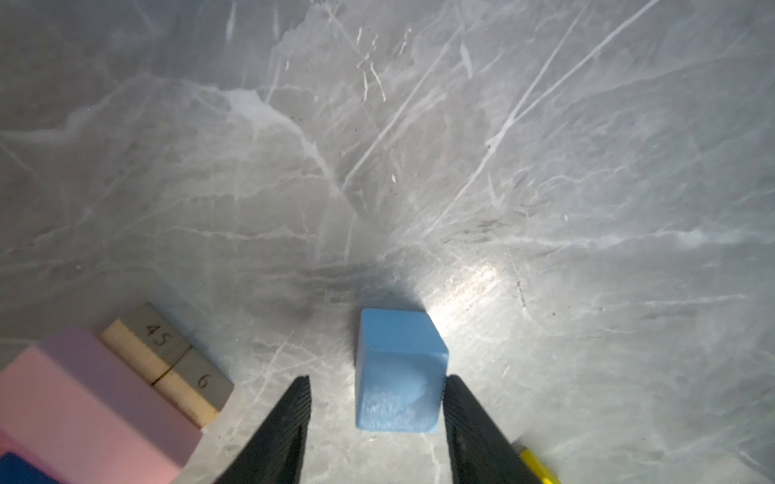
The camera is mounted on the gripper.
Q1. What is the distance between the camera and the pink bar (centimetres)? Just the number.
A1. 8.6

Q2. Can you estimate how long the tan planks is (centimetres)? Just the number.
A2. 2.5

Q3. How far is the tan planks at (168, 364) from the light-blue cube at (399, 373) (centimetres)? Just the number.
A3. 8.6

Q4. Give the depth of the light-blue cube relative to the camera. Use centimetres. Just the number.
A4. 9.1

